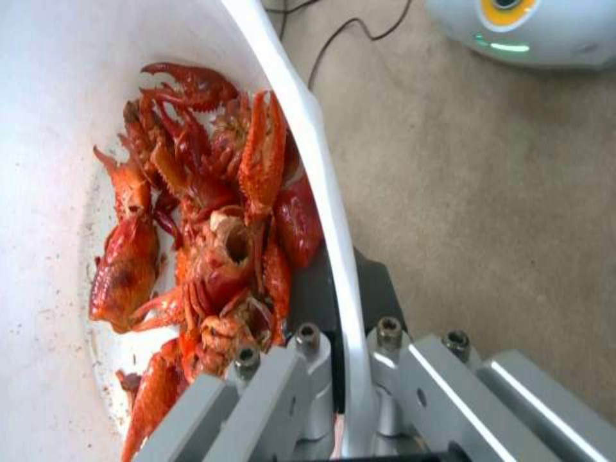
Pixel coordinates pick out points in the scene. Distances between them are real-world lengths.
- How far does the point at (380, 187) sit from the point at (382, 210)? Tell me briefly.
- Best guess: 0.053 m.
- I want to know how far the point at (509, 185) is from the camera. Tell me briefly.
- 0.727 m from the camera.
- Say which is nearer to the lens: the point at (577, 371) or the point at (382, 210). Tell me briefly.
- The point at (577, 371) is closer to the camera.
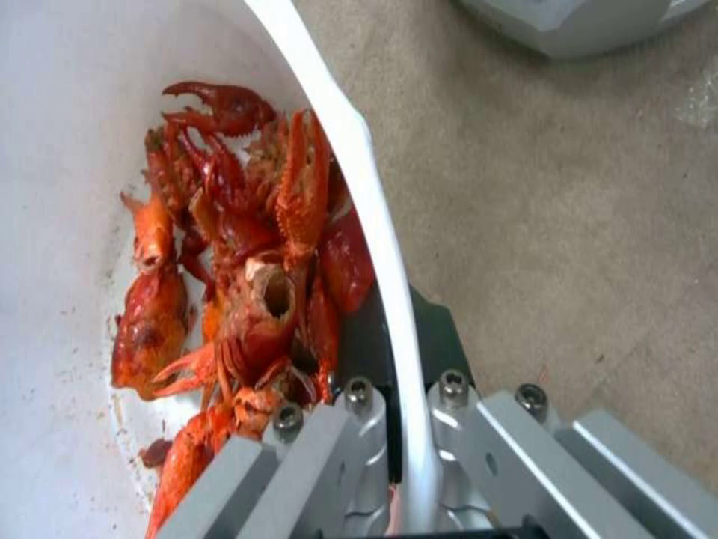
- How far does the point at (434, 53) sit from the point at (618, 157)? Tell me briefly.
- Best guess: 0.346 m.
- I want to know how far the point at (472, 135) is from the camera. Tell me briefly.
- 0.677 m from the camera.
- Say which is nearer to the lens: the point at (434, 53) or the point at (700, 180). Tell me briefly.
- The point at (700, 180) is closer to the camera.
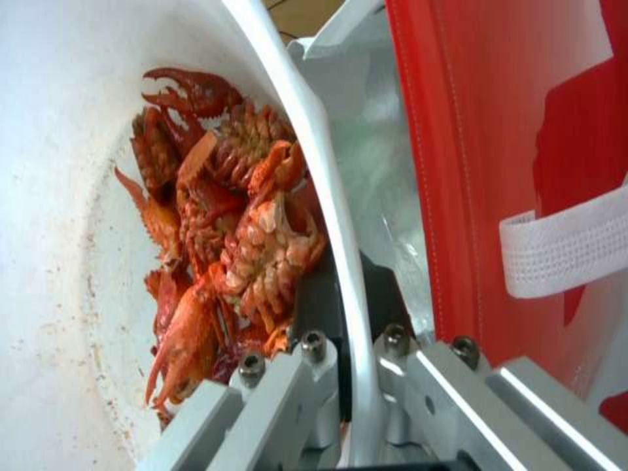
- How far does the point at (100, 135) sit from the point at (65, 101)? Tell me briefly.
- Best guess: 0.020 m.
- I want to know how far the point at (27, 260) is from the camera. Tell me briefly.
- 0.188 m from the camera.
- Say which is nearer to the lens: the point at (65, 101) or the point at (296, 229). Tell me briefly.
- The point at (296, 229) is closer to the camera.
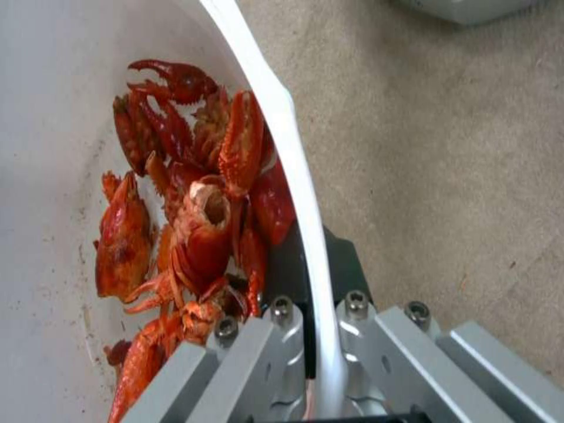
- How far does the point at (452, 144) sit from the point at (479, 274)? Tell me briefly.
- Best guess: 0.212 m.
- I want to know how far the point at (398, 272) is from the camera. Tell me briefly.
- 0.675 m from the camera.
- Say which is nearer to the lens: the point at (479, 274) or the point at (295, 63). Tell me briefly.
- The point at (479, 274) is closer to the camera.
